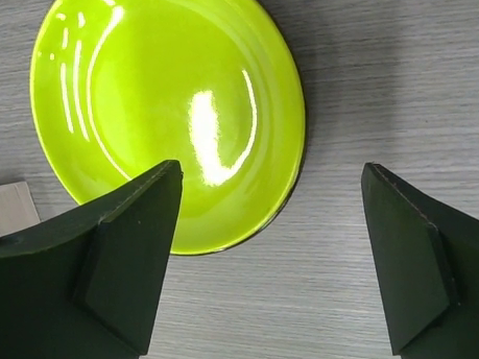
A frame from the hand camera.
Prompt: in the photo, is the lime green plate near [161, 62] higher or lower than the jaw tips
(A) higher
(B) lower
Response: (A)

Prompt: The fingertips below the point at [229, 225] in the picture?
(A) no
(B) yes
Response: (A)

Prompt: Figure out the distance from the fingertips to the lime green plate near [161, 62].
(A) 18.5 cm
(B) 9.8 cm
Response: (B)

